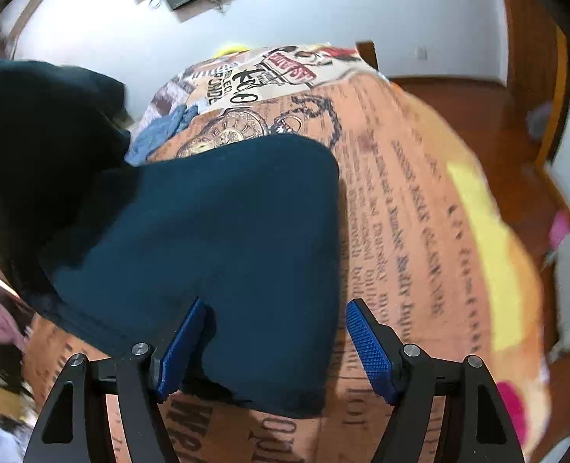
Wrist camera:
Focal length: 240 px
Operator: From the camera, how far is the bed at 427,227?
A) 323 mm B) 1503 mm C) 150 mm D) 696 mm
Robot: C
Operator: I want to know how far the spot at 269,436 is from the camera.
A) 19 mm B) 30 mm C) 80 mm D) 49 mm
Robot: C
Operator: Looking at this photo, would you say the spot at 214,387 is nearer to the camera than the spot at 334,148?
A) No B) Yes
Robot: B
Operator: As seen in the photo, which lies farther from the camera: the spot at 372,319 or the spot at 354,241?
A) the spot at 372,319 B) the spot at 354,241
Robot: B
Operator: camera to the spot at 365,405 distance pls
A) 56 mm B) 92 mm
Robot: B
